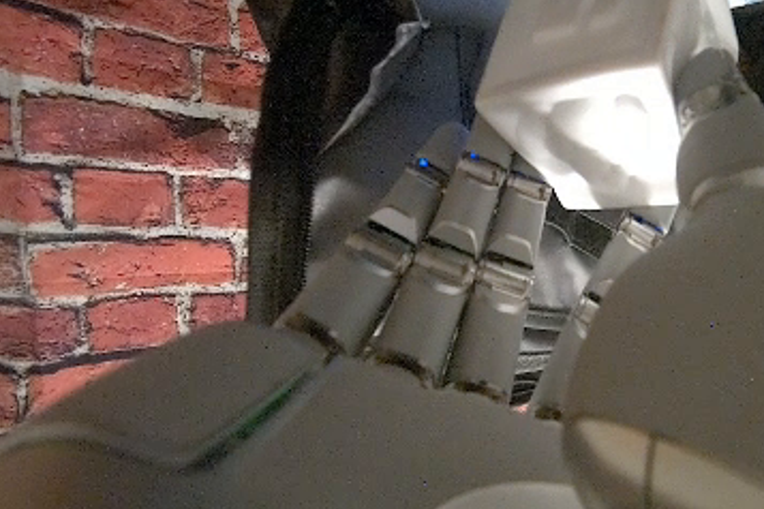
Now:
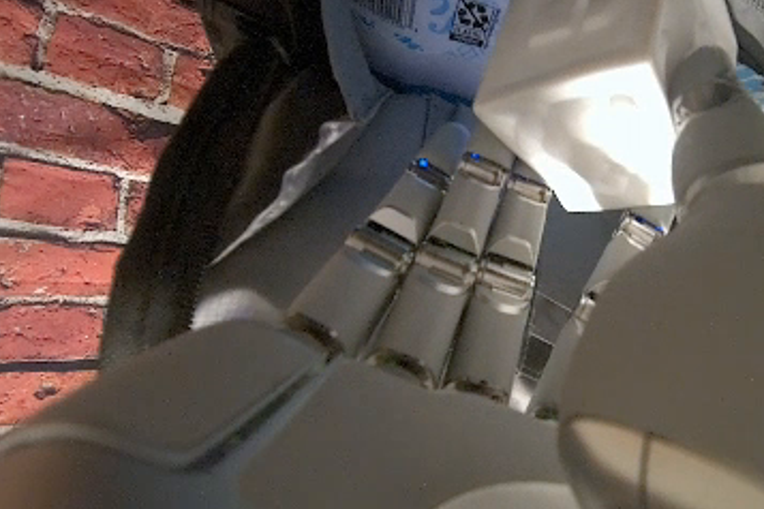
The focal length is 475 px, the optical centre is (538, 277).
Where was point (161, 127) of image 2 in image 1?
[199, 123]
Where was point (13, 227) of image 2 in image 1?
[90, 231]
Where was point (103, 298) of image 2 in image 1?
[174, 286]
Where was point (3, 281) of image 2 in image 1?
[89, 280]
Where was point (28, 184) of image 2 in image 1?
[96, 191]
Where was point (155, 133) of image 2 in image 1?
[194, 130]
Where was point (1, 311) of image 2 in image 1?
[92, 307]
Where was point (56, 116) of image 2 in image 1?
[109, 125]
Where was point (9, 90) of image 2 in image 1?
[67, 107]
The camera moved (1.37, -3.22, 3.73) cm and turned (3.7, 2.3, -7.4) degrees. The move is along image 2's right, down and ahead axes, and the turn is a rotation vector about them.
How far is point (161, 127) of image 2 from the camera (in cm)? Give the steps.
In image 1: (199, 123)
Lens distortion: small, but non-square pixels can throw off triangulation
Depth by eye ≈ 52.4 cm
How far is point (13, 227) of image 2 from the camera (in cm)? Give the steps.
In image 1: (90, 231)
Lens distortion: small
Corrected for the turn = (90, 231) rotated by (-3.7, -2.3, 7.4) degrees = (65, 200)
Shift in x = 65 − 13 = 52 px
Pixels from centre = 65 − 538 = -473 px
Depth = (focal length × move right − pixels from centre × move ahead) / shift = (475 × 1.37 − (-473) × 3.73) / 52 = (650.75 − (-1764.29)) / 52 = 2415.04 / 52 = 46.4 cm
